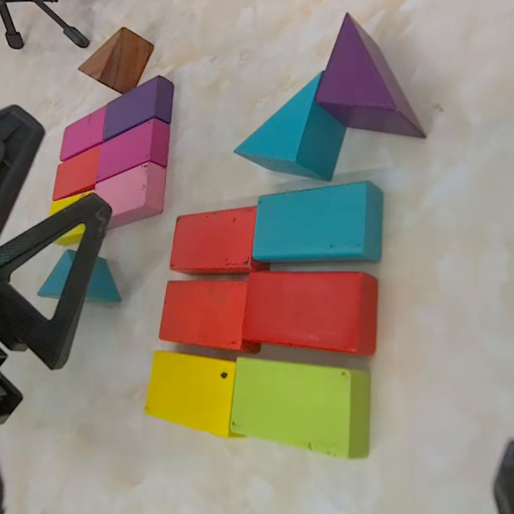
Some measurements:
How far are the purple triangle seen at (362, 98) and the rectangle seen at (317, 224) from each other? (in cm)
They're about 5.4 centimeters apart.

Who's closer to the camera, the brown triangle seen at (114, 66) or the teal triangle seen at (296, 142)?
Looks like the teal triangle.

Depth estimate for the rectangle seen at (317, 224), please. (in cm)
I'd estimate 22.6 centimeters.

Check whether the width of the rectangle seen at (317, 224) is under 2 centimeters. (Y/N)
N

